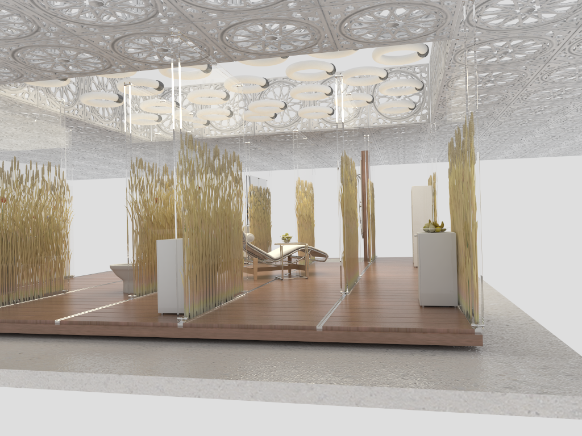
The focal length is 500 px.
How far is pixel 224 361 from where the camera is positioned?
379cm

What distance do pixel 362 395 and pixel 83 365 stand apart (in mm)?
2090

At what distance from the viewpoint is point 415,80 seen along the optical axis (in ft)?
26.3

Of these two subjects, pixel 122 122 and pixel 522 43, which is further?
pixel 122 122

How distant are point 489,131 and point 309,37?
22.7 feet

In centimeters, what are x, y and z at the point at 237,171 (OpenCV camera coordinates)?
(-63, -55, 599)

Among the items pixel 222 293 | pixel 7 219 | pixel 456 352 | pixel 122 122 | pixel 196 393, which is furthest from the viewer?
pixel 122 122

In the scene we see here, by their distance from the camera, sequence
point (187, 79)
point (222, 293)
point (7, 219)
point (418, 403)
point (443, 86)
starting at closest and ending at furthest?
point (418, 403) < point (187, 79) < point (222, 293) < point (7, 219) < point (443, 86)

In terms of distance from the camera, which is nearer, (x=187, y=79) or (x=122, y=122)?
(x=187, y=79)

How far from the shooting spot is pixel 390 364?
142 inches

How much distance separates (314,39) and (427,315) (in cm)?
304

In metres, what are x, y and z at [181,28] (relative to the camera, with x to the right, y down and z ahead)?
(-1.07, -1.85, 4.91)

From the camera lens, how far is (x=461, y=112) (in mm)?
4227

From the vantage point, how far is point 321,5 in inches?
177

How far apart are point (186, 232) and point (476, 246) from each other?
2.48m

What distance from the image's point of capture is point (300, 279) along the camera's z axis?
7645 mm

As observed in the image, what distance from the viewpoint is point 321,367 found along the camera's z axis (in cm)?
358

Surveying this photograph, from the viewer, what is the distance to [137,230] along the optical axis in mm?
6118

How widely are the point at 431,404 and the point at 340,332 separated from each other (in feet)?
3.80

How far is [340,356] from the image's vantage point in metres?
3.86

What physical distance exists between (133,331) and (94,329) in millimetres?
396

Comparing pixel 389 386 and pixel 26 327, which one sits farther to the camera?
pixel 26 327

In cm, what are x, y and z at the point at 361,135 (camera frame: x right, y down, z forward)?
(160, -186, 1140)
